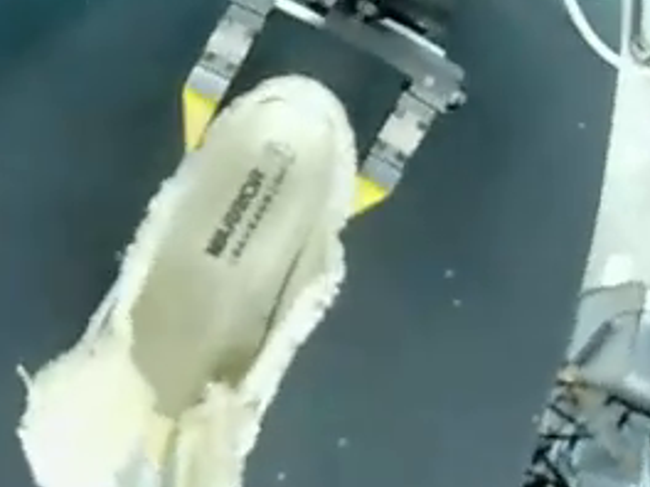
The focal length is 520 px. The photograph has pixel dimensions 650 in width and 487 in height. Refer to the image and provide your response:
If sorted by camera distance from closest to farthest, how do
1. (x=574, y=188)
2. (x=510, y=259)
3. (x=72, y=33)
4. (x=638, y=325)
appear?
(x=72, y=33) → (x=510, y=259) → (x=574, y=188) → (x=638, y=325)

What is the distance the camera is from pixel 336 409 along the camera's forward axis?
0.936 ft

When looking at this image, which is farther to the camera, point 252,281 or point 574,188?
point 574,188

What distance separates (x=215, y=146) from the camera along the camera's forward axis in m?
0.25

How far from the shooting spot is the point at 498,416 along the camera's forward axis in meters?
0.31

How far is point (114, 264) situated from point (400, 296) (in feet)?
0.55

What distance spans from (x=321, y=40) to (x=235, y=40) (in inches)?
3.64

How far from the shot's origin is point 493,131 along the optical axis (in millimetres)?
352

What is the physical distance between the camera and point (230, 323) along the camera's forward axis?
25.5cm

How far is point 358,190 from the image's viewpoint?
10.83 inches

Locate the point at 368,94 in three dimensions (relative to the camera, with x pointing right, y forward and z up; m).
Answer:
(0.029, 0.330, 0.098)

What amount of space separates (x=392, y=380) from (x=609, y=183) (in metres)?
1.35

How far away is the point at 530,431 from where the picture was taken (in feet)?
1.04

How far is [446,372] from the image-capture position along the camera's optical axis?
0.31 m

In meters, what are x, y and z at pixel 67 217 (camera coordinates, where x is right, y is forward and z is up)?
(-0.142, 0.266, 0.018)

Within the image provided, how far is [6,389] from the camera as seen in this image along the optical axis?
9.34 inches

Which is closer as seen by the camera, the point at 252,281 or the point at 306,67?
the point at 252,281

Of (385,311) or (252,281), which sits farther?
(385,311)

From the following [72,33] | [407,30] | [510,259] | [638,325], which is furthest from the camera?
[638,325]

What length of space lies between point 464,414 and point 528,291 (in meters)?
0.10

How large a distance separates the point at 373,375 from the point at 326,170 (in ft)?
0.39

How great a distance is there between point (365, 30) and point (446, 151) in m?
0.12

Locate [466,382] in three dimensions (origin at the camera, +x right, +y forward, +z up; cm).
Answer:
(9.0, 31.1, -8.5)
